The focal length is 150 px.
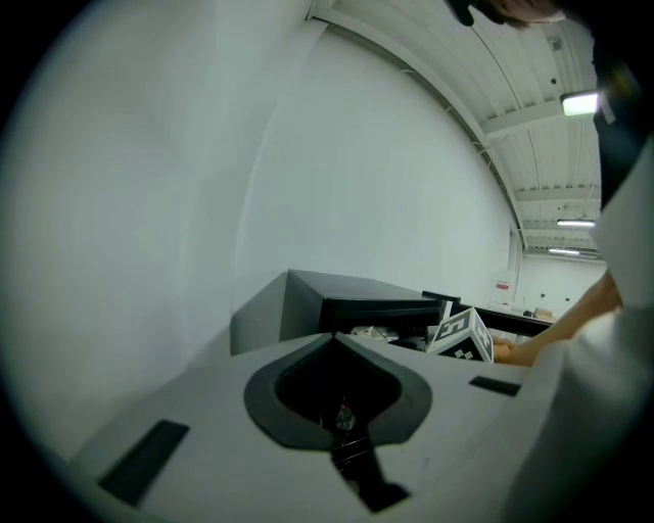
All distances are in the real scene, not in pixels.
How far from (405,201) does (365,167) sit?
27.9 cm

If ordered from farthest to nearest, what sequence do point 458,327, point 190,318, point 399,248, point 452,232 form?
point 452,232 → point 399,248 → point 190,318 → point 458,327

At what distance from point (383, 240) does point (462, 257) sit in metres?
0.916

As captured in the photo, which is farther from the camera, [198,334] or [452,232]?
[452,232]

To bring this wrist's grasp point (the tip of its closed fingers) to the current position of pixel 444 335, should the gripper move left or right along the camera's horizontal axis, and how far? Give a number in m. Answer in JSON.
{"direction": "right", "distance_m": 0.143}

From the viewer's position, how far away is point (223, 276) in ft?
1.302

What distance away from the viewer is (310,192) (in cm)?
53.7

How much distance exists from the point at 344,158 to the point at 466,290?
1498 millimetres

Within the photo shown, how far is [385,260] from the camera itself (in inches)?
27.44

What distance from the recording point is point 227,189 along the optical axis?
0.383 meters

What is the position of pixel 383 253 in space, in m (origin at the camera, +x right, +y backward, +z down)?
(0.255, -0.688, -0.024)

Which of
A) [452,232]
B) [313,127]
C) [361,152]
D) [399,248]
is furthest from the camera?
[452,232]

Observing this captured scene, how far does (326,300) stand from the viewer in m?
0.217

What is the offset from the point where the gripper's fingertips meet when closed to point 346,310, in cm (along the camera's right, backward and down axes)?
(2.1, -12.3, 2.7)

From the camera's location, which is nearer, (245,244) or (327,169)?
(245,244)

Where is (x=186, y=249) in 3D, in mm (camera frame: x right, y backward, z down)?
(-406, -347, -26)

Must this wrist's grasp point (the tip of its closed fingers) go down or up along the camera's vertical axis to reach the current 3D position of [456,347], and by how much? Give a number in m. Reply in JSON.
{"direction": "down", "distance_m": 0.052}

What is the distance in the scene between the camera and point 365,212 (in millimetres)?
635

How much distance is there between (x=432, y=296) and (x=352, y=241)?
1.184ft

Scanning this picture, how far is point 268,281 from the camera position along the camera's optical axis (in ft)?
1.674

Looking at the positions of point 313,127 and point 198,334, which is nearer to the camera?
point 198,334

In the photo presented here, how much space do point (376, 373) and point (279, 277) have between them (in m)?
0.501

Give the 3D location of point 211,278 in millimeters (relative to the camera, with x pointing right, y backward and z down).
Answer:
(-342, -382, 57)

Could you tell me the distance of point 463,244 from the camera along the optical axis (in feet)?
3.356

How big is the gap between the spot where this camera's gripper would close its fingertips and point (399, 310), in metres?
0.223

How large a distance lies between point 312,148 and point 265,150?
0.590ft

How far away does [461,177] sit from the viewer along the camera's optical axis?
995 millimetres
